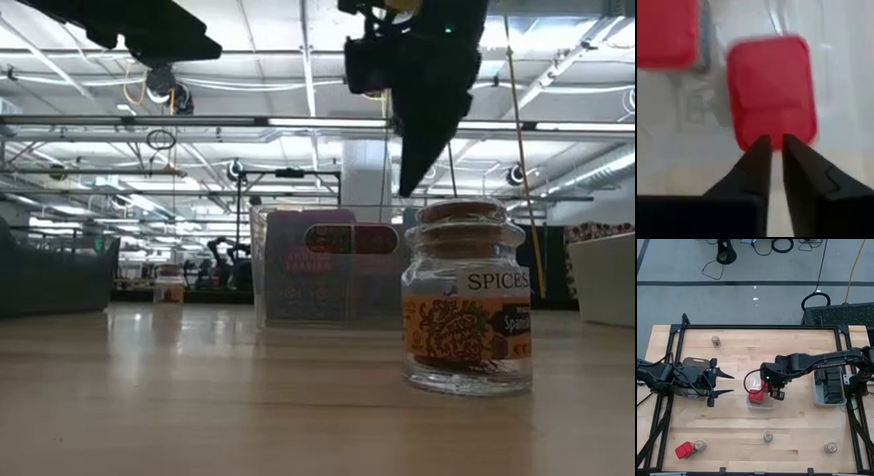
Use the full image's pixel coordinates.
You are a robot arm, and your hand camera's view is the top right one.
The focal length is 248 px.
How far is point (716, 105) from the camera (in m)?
0.221
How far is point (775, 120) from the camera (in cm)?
13.3
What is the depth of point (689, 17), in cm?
13.0
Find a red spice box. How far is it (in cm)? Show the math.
Pixel: (772, 89)
Edge pixels: (730, 98), (813, 88)
Apparent span = sqrt((813 - 730)**2 + (98 - 88)**2) = 84 px
Physical span ~ 4.6 cm
Depth = focal length * physical span / apparent span = 248 * 4.6 / 84 = 13.6 cm
